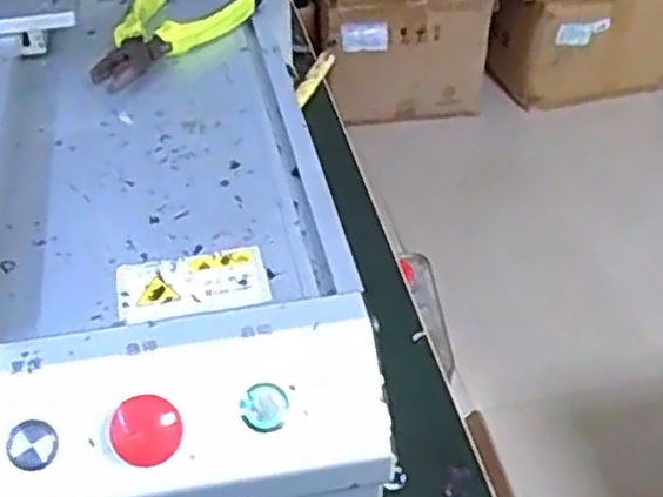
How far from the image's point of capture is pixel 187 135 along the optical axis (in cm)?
49.0

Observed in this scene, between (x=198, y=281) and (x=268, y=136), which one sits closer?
(x=198, y=281)

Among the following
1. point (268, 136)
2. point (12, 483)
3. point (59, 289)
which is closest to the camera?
point (12, 483)

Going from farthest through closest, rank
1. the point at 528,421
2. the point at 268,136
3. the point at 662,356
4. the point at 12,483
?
the point at 662,356 → the point at 528,421 → the point at 268,136 → the point at 12,483

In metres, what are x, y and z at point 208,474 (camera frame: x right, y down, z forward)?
(-0.053, 0.098, 0.351)

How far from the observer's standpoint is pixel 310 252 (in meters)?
0.417

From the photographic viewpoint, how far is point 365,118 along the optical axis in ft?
6.878

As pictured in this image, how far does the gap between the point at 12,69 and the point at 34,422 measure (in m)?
0.274

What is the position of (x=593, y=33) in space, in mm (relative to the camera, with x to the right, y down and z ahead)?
(610, -503, 1975)

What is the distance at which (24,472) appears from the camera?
0.340 m

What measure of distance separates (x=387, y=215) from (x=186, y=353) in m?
1.623

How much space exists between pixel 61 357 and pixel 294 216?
0.141 metres

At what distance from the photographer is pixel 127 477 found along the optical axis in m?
0.347

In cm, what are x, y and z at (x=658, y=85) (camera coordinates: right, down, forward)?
(80.9, -40.5, 210.0)

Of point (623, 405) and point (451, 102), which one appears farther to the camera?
point (451, 102)

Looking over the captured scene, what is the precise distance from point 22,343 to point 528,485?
1112mm

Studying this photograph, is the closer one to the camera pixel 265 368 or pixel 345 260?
pixel 265 368

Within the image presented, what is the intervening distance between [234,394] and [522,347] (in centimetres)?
161.0

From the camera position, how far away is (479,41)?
1.972 m

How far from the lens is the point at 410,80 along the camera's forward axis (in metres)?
2.032

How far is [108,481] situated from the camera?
13.63 inches

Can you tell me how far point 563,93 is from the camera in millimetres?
2084

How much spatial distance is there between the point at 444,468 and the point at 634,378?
113.5 centimetres
